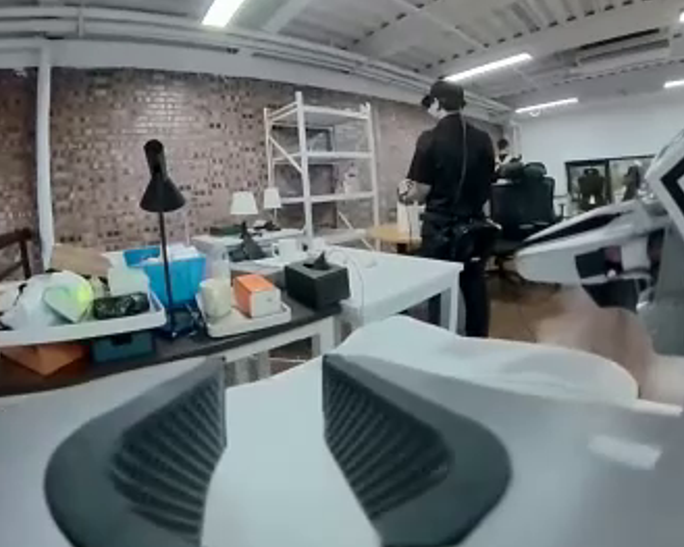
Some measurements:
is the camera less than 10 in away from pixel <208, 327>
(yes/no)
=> no
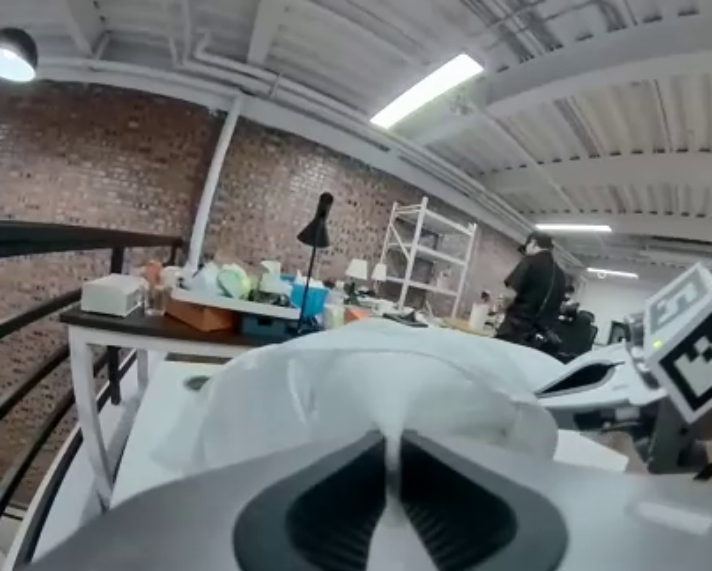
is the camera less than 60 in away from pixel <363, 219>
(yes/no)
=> no
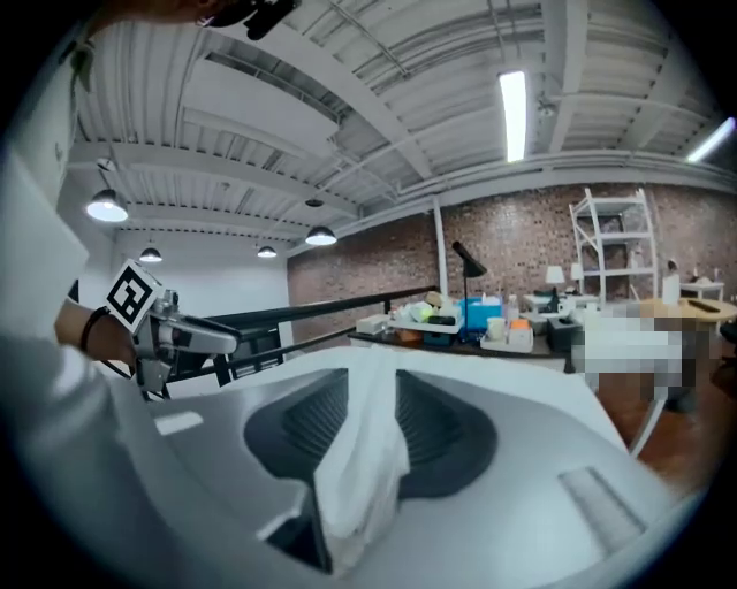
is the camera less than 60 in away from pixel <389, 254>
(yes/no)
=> no
